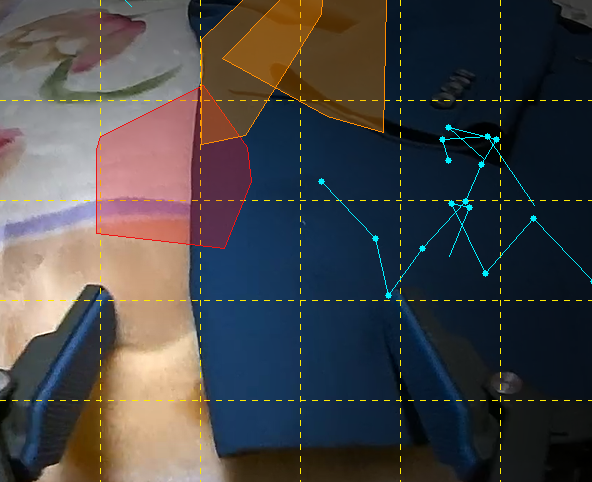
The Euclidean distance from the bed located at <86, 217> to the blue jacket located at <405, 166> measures 5 inches.
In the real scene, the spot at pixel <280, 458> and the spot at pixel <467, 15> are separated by 16 inches, point to point.
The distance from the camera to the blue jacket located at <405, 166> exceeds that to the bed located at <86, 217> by 1 inch.
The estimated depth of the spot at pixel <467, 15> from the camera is 14 inches.
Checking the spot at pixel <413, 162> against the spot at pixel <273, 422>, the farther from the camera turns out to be the spot at pixel <413, 162>.
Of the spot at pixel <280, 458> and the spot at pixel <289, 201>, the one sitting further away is the spot at pixel <289, 201>.
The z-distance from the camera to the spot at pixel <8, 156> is 7 inches.
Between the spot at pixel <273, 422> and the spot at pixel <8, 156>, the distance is 7 inches.
